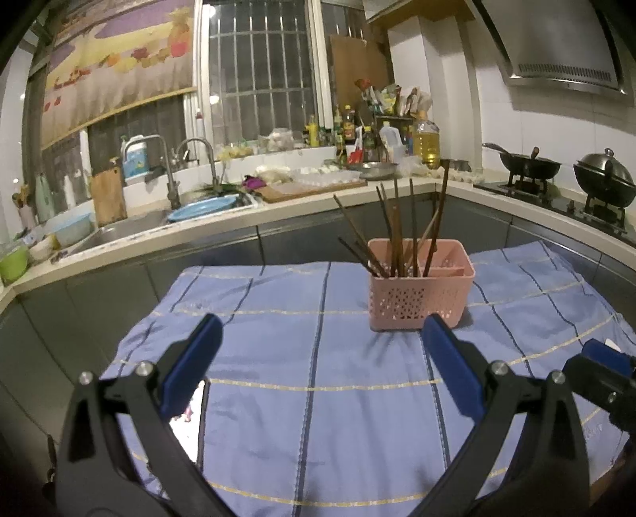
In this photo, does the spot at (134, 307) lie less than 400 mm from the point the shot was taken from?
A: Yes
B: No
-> B: No
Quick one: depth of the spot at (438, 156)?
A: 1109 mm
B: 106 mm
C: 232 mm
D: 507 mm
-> A: 1109 mm
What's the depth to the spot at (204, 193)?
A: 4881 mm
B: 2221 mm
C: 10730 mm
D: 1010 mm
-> D: 1010 mm
